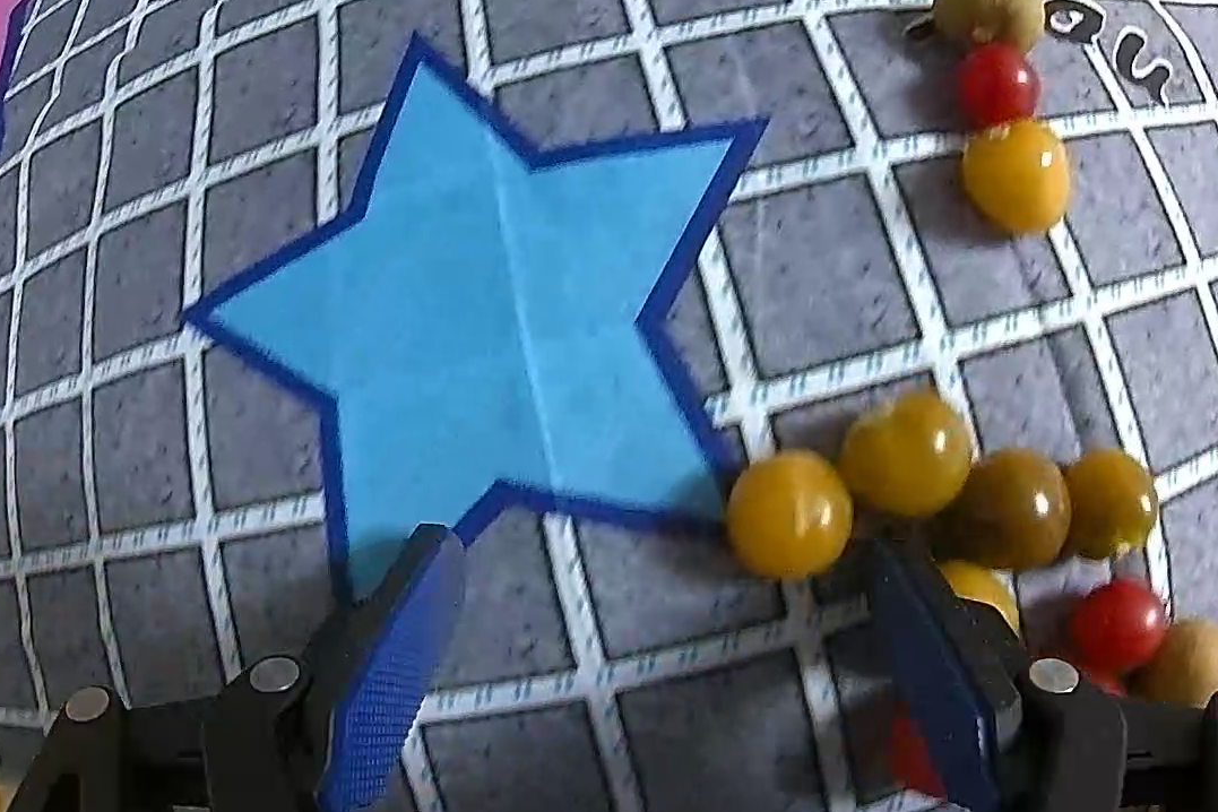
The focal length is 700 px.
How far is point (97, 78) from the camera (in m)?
0.16
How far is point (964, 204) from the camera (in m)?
0.14
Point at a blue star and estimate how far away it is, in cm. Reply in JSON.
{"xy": [477, 347], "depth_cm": 13.1}
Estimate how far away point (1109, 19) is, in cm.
14.9
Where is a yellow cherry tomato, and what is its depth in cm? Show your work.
Pixel: (792, 506)
Opposite edges: (789, 451), (789, 578)
Apparent size = 578 - 451 = 127 px
Real size ≈ 2.1 cm
Distance from the camera = focal length · real size / apparent size = 700 · 2.1 / 127 = 11.6 cm
